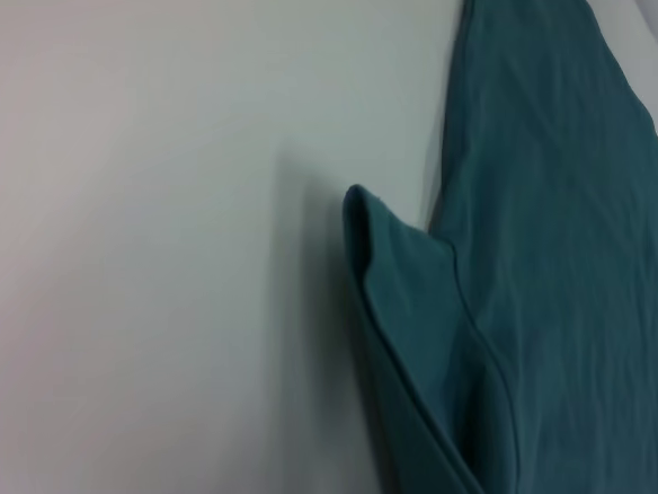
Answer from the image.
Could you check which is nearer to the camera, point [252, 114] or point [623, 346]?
point [252, 114]

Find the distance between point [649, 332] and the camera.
50.0 cm

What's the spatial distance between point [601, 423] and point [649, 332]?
15.5 cm

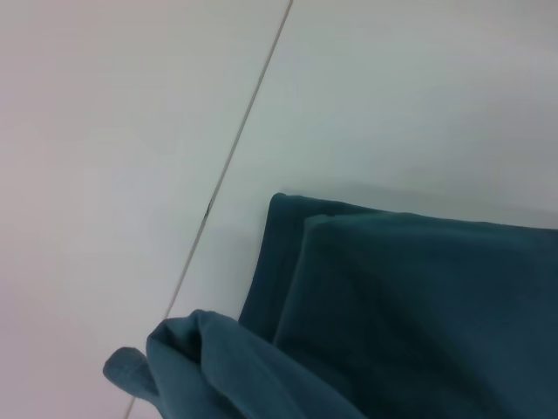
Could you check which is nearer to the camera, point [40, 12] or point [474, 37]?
point [474, 37]

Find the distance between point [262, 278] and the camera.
37.3 cm

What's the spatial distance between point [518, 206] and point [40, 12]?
52.1 cm

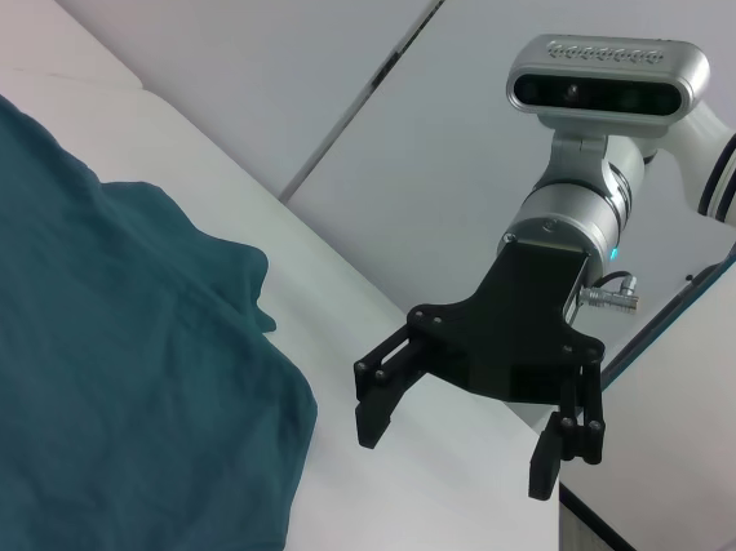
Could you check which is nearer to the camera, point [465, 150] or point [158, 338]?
point [158, 338]

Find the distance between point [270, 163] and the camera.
82.3 cm

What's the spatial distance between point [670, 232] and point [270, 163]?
40.2 cm

